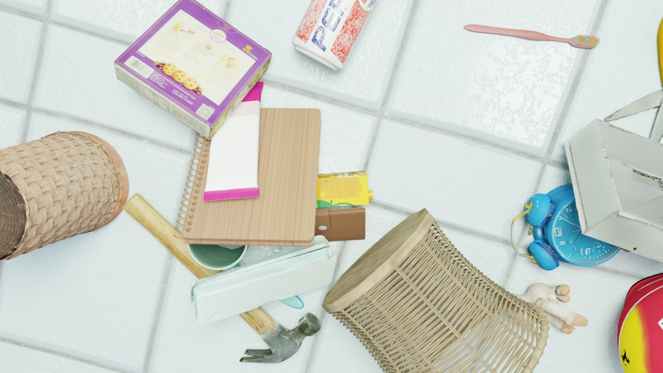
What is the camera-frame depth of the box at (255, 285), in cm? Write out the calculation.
Edge pixels: (194, 309), (336, 256)
Real size across the view: about 20.4 cm
Apparent size = sqrt((336 - 194)^2 + (309 - 256)^2) = 152 px
Focal length: about 480 px
Distance from the camera = focal length * real size / apparent size = 480 * 20.4 / 152 = 64.4 cm
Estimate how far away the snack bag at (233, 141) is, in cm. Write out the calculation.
Edge pixels: (257, 82), (253, 197)
Real size across the view: about 15.3 cm
Apparent size = sqrt((257 - 253)^2 + (197 - 82)^2) = 115 px
Distance from the camera = focal length * real size / apparent size = 480 * 15.3 / 115 = 63.9 cm
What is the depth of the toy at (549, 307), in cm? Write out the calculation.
Edge pixels: (533, 283), (586, 326)
Real size across the view: about 9.8 cm
Apparent size = sqrt((586 - 533)^2 + (326 - 283)^2) = 68 px
Distance from the camera = focal length * real size / apparent size = 480 * 9.8 / 68 = 69.2 cm
